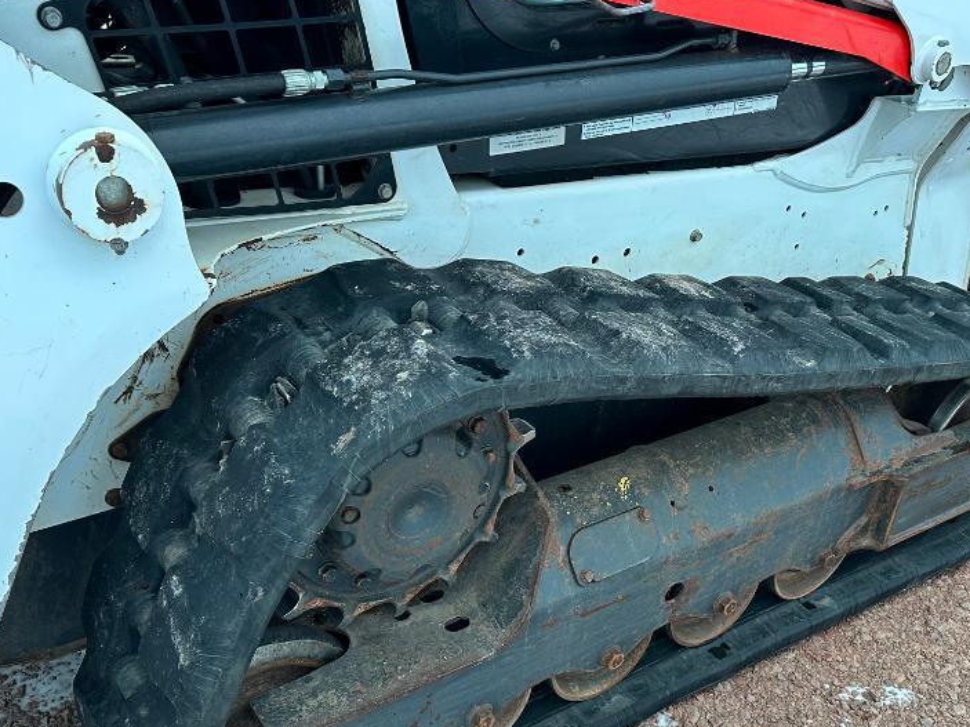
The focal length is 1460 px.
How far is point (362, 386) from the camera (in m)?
1.908
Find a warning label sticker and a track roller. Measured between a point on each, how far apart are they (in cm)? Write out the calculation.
Warning label sticker: pixel (679, 116), depth ≈ 240.5 cm
Track roller: pixel (600, 675), depth ≈ 259.6 cm
Offset across the image ≈ 95.2 cm
Depth offset = 259.6 - 240.5 = 19.1 cm
Distance = √(offset across the image² + depth offset²) = √(95.2² + 19.1²) = 97.1 cm
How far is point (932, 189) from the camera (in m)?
2.848
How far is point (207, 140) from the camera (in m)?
1.898
